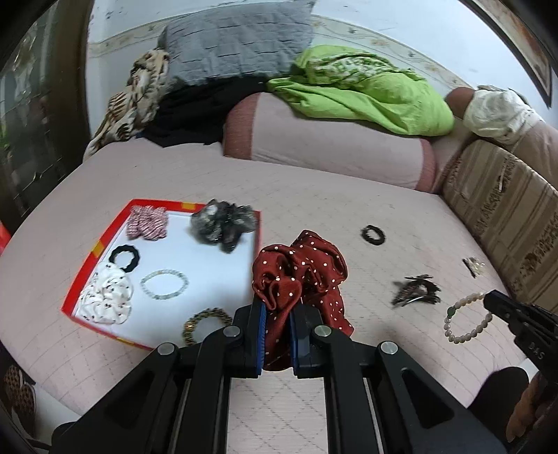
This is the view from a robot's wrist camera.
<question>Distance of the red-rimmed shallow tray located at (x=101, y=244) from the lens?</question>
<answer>26.1 centimetres</answer>
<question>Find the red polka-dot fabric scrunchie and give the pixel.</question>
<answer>(x=300, y=272)</answer>
